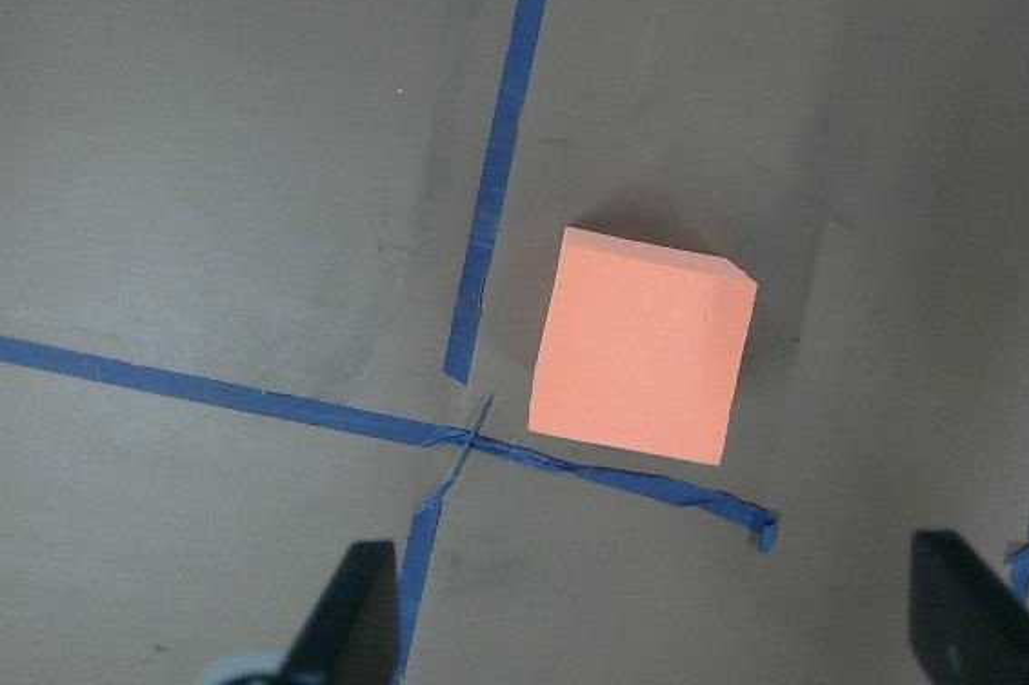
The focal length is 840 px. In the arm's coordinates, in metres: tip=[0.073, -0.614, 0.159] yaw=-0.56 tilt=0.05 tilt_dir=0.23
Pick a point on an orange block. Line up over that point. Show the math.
Orange block: at (644, 335)
Going straight down, the gripper lands at: (616, 415)
Error right in the image ≈ 0.009 m
Error up in the image ≈ 0.025 m
Image right, in the arm's axes = (cos(yaw), sin(yaw)) = (cos(-0.56), sin(-0.56)) = (0.847, -0.531)
Image up, in the arm's axes = (-sin(yaw), cos(yaw)) = (0.531, 0.847)
Move = error right × image right + error up × image up = 0.009 × (0.847, -0.531) + 0.025 × (0.531, 0.847) = (0.021, 0.016) m
New position = tip + move = (0.073, -0.614) + (0.021, 0.016) = (0.094, -0.598) m
Length of the move = √(0.021² + 0.016²) = 0.026 m
Lined up before moving (within 0.02 m)? 0.026 ≥ 0.02, so no
